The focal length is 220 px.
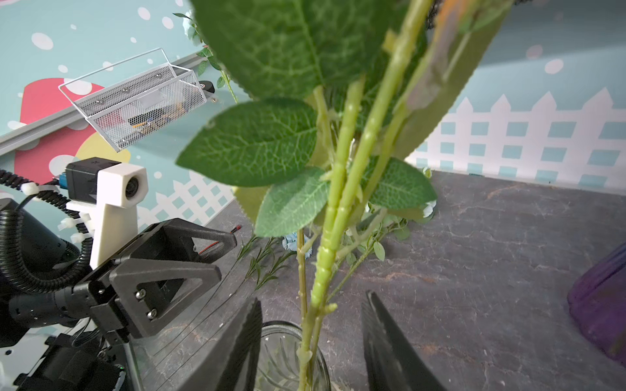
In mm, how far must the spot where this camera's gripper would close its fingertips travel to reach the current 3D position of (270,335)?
121

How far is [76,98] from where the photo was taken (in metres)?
0.53

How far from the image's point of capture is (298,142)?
71 mm

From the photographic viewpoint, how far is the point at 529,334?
0.29 m

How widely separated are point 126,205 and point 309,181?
7.66 inches

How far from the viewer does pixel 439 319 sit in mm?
334

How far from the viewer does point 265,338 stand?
190mm

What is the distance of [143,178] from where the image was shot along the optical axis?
20.5cm

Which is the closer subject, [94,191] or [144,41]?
[94,191]

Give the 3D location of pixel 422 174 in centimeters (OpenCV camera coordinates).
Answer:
(4.2, -0.5, 8.0)

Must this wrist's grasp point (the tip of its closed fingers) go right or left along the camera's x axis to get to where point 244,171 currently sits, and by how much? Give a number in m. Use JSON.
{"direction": "left", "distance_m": 0.021}

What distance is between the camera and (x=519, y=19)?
36.0 cm

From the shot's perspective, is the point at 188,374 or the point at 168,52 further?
the point at 168,52

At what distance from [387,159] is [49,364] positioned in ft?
1.82

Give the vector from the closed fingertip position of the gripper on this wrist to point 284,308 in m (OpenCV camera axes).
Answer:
(-0.047, 0.167, 0.336)

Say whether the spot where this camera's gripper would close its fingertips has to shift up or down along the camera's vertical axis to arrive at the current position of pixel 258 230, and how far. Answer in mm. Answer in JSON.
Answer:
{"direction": "up", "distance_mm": 37}

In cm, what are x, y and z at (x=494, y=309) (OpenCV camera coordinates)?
(27.3, 16.5, 32.0)

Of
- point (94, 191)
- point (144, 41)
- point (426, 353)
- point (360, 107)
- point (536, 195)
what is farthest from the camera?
point (144, 41)

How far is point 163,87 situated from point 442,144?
2.301 ft

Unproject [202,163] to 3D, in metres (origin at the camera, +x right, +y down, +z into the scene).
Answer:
(-0.029, -0.007, 0.061)

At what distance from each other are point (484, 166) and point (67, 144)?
1011mm

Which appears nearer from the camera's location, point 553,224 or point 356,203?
point 356,203

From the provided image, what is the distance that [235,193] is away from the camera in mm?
88

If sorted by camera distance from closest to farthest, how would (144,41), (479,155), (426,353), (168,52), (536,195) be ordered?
(426,353), (536,195), (479,155), (144,41), (168,52)

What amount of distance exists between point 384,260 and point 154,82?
2.427 ft

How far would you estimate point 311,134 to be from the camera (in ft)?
0.24

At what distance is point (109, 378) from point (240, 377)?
53.2 cm
